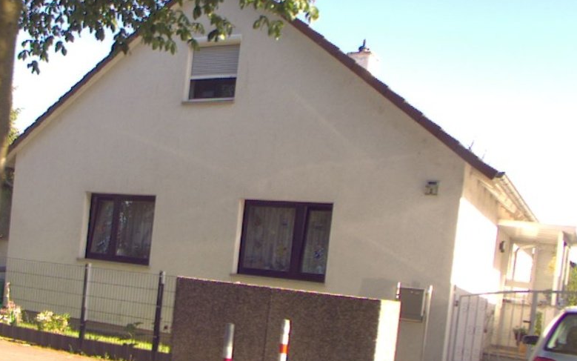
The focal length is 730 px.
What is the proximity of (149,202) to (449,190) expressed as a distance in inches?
209

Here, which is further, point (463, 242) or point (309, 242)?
point (309, 242)

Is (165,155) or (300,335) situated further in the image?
(165,155)

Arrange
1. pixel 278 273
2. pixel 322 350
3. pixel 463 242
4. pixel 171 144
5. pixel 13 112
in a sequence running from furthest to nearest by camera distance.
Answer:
pixel 171 144 > pixel 278 273 > pixel 463 242 > pixel 322 350 > pixel 13 112

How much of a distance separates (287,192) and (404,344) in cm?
298

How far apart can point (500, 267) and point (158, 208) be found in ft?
23.8

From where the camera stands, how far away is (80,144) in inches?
550

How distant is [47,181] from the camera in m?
14.2

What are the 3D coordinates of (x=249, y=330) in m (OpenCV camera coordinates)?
(-0.47, 1.80, 9.12)

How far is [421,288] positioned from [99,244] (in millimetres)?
6359

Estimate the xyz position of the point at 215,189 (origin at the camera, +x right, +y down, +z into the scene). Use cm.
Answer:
(-127, 14, 1273)

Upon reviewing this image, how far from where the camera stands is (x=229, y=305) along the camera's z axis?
9.30 metres

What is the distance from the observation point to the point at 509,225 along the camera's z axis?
14648mm

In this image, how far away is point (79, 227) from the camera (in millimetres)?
13739

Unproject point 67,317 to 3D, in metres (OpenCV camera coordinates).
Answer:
(-4.20, 2.48, 13.41)

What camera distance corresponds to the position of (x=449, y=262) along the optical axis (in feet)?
36.5

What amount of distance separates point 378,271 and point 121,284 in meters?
4.74

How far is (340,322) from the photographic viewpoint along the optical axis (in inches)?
344

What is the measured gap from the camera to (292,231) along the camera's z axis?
12709 millimetres

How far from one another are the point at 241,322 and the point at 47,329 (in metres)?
4.35

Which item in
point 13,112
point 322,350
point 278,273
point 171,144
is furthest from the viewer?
point 171,144

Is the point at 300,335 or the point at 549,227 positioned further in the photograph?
the point at 549,227

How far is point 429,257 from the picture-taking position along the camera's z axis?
36.9 feet
